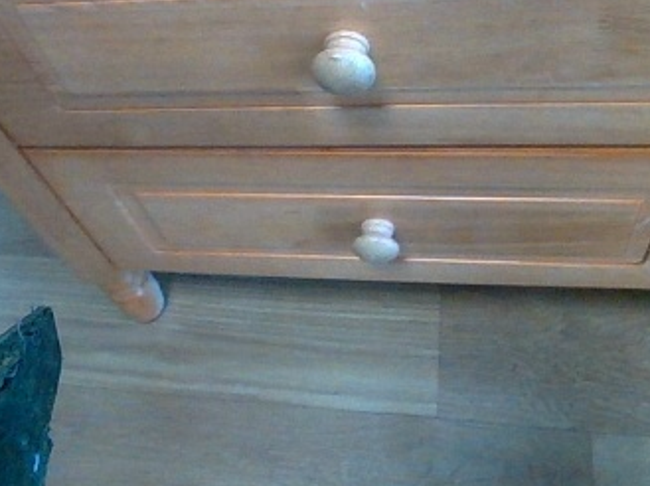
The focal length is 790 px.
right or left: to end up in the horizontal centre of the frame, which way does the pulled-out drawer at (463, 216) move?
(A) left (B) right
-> (A) left
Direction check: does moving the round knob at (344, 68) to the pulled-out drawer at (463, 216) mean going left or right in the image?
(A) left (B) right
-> (B) right
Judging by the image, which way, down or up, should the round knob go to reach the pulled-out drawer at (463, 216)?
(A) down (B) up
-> (A) down
